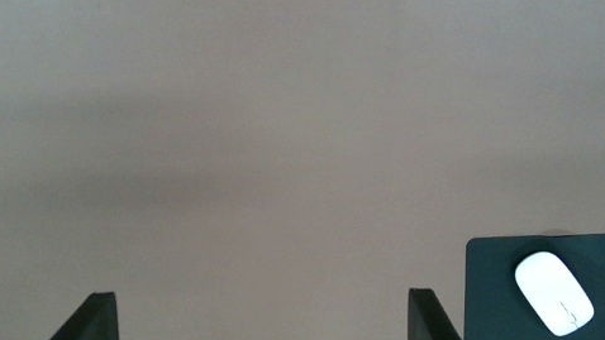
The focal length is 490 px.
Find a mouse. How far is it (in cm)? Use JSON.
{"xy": [549, 286], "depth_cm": 54.8}
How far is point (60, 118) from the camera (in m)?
0.539
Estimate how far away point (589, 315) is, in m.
0.555
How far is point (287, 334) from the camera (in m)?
0.588
